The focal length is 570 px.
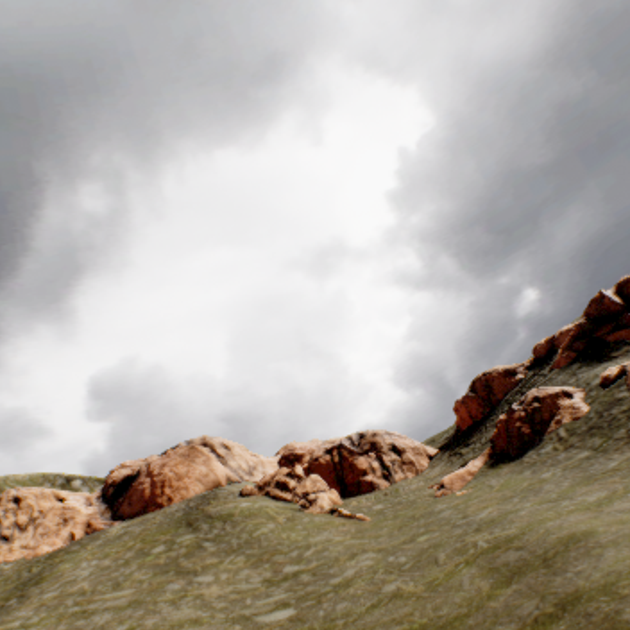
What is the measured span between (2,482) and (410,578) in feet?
214

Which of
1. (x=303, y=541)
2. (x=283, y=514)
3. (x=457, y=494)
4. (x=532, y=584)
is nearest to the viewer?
(x=532, y=584)

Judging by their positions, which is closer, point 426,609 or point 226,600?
point 426,609

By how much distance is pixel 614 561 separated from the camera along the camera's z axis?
11.7 metres

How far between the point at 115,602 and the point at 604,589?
66.3 ft

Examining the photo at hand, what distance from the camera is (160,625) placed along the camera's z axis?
19831 mm

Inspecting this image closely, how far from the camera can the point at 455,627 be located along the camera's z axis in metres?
12.9

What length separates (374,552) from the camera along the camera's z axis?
2273 centimetres

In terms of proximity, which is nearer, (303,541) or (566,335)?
(303,541)

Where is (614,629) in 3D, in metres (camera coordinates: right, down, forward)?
(5.20, 5.47, 9.16)

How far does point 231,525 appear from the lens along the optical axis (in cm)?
3126

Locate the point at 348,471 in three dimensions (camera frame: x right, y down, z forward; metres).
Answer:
(2.61, 12.11, 42.46)

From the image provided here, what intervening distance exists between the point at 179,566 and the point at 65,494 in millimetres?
29442

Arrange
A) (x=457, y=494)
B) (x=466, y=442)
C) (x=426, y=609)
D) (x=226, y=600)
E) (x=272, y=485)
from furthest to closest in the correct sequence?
1. (x=466, y=442)
2. (x=272, y=485)
3. (x=457, y=494)
4. (x=226, y=600)
5. (x=426, y=609)

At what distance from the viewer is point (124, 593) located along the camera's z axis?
965 inches

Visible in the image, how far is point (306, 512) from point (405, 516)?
6.72 metres

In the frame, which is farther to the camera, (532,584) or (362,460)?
(362,460)

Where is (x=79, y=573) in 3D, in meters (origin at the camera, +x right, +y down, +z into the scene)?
(-12.16, 13.63, 29.58)

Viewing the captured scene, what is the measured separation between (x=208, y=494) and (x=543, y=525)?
1171 inches

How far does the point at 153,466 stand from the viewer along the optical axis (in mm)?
49375

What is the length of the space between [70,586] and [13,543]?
21439mm

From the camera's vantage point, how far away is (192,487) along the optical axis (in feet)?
150

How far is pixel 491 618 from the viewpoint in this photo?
12367 millimetres
